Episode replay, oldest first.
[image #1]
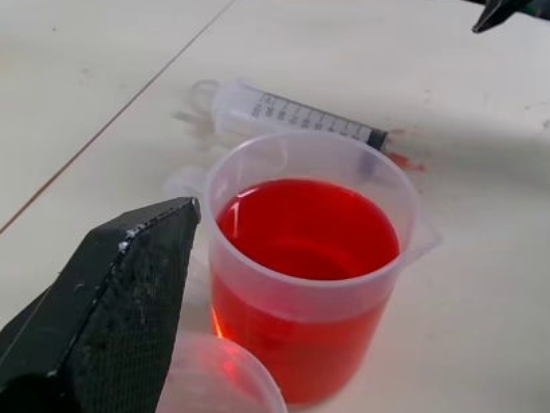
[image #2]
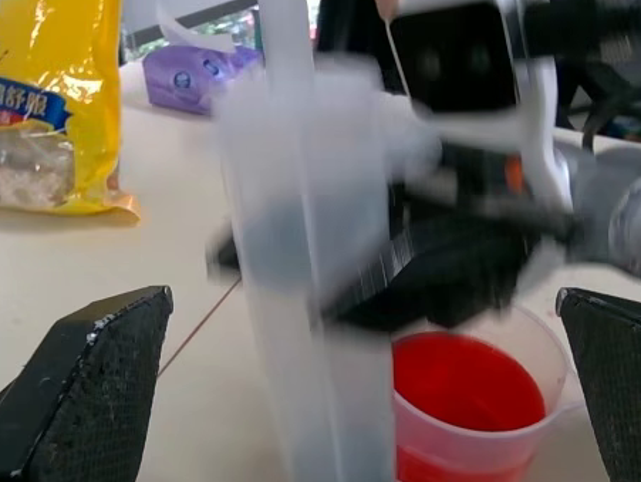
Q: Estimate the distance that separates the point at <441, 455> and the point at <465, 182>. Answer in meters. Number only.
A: 0.116
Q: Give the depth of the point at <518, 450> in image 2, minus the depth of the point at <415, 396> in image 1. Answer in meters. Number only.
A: -0.036
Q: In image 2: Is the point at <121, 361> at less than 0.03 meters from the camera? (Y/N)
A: N.
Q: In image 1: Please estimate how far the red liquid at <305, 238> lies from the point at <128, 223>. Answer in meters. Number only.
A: 0.184
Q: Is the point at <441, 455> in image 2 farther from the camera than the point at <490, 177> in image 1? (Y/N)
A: N.
